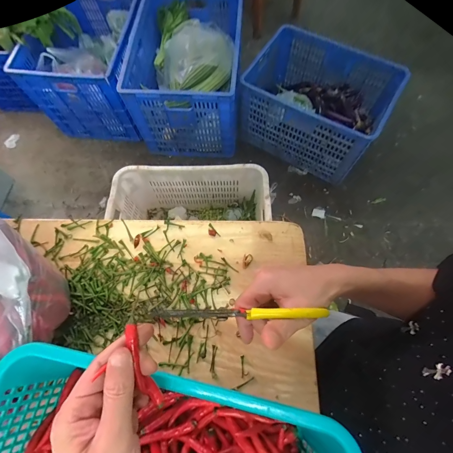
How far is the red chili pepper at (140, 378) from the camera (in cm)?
23.0
